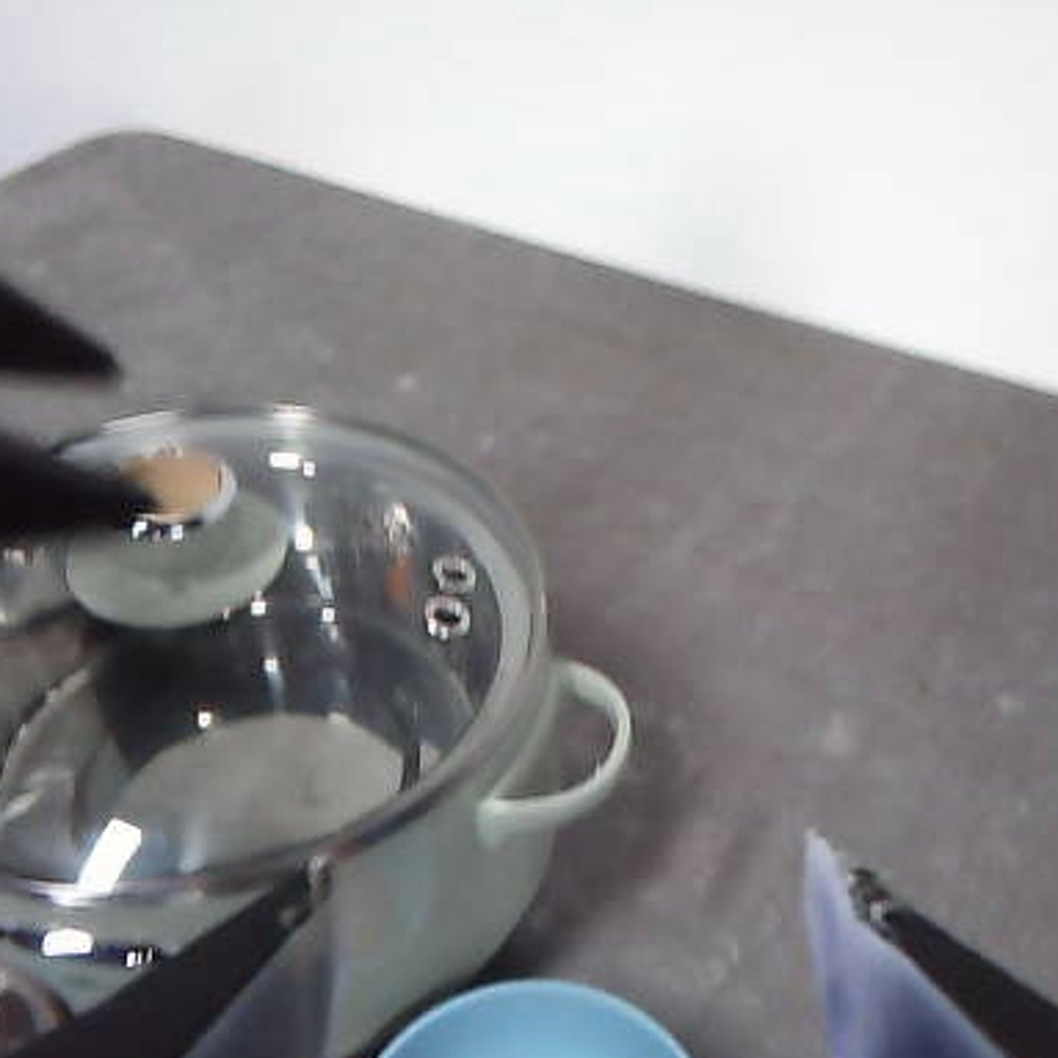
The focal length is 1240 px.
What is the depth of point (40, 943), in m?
0.364
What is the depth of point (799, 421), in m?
0.764
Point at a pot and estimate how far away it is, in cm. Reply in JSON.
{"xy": [294, 683], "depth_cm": 54.2}
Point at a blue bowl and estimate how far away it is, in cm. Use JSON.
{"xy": [556, 1045], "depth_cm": 43.5}
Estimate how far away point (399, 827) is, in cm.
37.6
